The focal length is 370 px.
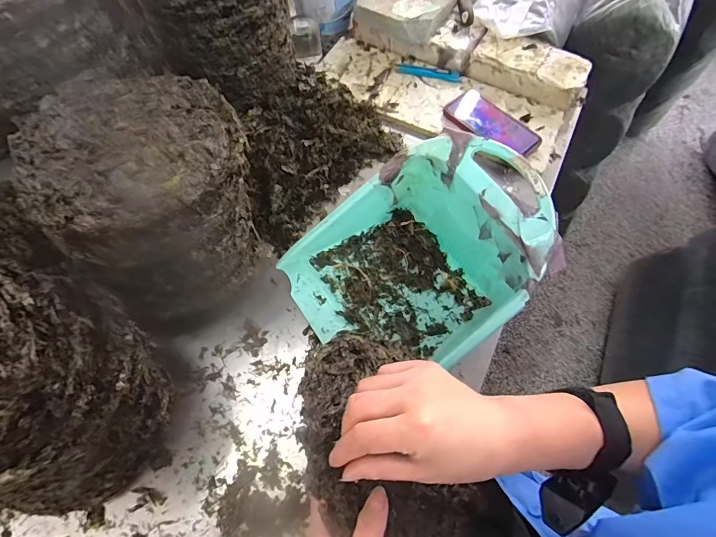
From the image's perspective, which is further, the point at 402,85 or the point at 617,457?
the point at 402,85

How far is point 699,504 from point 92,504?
550 mm

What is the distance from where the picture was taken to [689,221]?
5.386ft

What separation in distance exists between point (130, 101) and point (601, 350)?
1.498 metres

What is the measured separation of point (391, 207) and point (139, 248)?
33.8cm

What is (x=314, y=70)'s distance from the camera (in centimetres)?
71.7

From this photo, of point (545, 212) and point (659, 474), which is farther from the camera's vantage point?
point (545, 212)

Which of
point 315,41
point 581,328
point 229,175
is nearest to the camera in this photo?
point 229,175

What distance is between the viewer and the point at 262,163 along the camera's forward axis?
57.4 cm

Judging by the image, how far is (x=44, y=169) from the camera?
336 millimetres

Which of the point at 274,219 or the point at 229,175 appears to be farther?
the point at 274,219

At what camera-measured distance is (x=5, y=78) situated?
1.372 feet

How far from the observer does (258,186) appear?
0.576m

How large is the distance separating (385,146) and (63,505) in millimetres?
633

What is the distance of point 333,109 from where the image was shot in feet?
2.087

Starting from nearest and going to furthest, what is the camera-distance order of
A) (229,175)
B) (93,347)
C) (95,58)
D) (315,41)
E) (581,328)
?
(93,347), (229,175), (95,58), (315,41), (581,328)

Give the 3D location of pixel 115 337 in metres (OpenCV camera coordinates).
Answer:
(-0.227, 0.065, 0.349)

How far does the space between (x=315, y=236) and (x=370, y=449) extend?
33.2cm

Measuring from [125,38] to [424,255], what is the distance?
1.571 feet

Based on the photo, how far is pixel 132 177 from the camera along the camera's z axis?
0.334 metres

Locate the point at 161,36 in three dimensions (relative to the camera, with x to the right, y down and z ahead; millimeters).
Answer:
(-278, -330, 528)

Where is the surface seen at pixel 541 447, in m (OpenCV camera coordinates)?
(0.132, 0.128, 0.267)

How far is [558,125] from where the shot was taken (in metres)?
0.704
